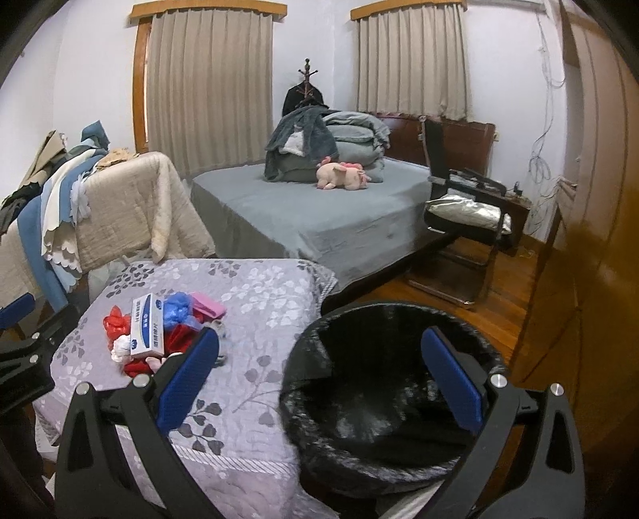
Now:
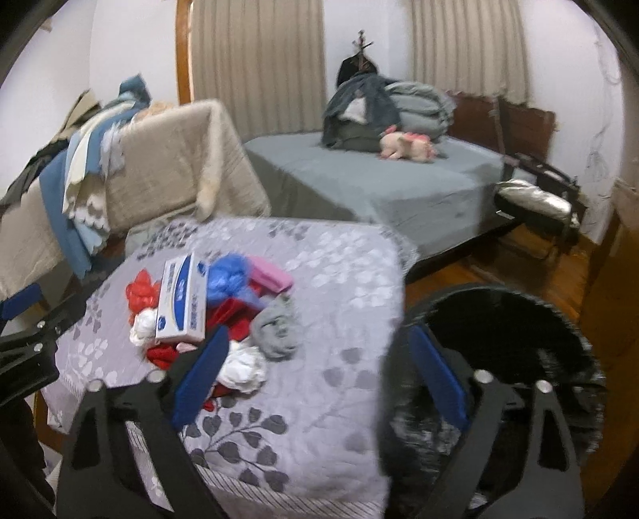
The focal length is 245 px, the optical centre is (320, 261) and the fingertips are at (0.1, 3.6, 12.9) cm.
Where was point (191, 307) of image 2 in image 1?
[153, 332]
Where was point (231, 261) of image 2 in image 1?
[178, 298]
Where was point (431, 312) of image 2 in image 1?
[324, 327]
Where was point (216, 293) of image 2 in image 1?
[169, 321]
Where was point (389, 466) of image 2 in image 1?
[291, 436]
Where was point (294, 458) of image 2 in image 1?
[226, 431]
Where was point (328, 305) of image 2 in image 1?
[250, 326]
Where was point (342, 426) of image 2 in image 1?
[257, 408]
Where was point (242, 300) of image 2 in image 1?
[188, 325]
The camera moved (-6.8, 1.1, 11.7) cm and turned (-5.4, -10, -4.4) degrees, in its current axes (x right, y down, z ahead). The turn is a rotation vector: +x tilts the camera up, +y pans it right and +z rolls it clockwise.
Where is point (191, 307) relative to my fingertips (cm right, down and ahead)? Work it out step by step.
In image 1: (153, 332)
Lens distortion: too large to triangulate
Depth ≈ 23.4 cm
Right of the camera ≈ -14.0 cm
Down from the camera ≈ 4.9 cm
Offset = (right, down, depth) - fingertips = (-14.0, 4.9, 23.4) - (0.1, 3.6, 12.9) = (-14.1, 1.3, 10.5) cm
Would the fingertips close on that exact spot? no
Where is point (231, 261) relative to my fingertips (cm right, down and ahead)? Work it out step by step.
In image 1: (178, 298)
Lens distortion: too large to triangulate
Depth ≈ 30.2 cm
Right of the camera ≈ -11.6 cm
Down from the camera ≈ -0.1 cm
Offset = (right, down, depth) - fingertips = (-11.6, -0.1, 30.2) - (0.1, 3.6, 12.9) = (-11.7, -3.7, 17.3) cm
Would the fingertips close on that exact spot? no
